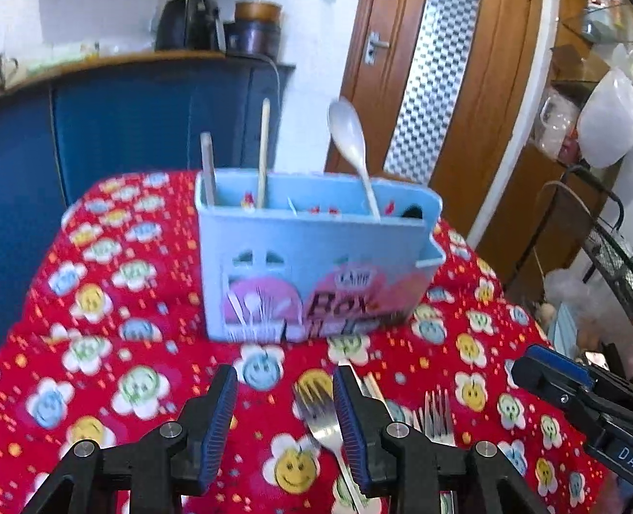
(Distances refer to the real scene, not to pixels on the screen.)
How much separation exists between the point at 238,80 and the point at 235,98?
0.074 meters

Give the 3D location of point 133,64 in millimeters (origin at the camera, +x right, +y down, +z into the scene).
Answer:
(-414, -484, 511)

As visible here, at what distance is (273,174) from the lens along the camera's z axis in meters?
0.208

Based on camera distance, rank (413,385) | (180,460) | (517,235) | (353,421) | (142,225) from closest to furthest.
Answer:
1. (180,460)
2. (353,421)
3. (413,385)
4. (142,225)
5. (517,235)

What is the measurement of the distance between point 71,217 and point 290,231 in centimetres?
32.4

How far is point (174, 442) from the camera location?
6.1cm

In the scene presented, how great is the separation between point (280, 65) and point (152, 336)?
144.4cm

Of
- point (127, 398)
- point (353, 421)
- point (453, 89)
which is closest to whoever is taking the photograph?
point (353, 421)

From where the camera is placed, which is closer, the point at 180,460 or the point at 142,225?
the point at 180,460

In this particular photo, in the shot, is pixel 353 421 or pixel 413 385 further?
pixel 413 385

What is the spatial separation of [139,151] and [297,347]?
737 mm

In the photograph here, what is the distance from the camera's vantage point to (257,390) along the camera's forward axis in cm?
18.3

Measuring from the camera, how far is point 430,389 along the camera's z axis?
0.208 m

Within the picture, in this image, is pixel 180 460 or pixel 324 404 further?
pixel 324 404

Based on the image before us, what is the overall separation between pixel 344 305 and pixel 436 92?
1440 mm

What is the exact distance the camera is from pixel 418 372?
0.220m

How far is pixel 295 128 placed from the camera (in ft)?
5.009

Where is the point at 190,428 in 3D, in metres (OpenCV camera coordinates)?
(-0.035, 0.048, 0.069)

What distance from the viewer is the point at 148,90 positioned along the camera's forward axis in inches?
23.80

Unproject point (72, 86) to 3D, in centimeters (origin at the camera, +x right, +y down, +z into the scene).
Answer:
(-47.3, -37.5, 38.6)

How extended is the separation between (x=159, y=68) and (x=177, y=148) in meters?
0.287

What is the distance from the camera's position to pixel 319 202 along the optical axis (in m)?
0.231

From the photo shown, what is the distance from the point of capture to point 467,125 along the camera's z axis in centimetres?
125.1
